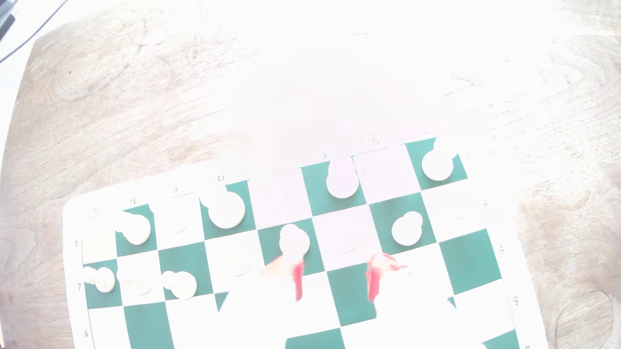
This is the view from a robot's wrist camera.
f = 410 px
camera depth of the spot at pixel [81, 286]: 259 millimetres
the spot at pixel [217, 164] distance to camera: 290 millimetres
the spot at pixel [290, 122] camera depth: 298 millimetres
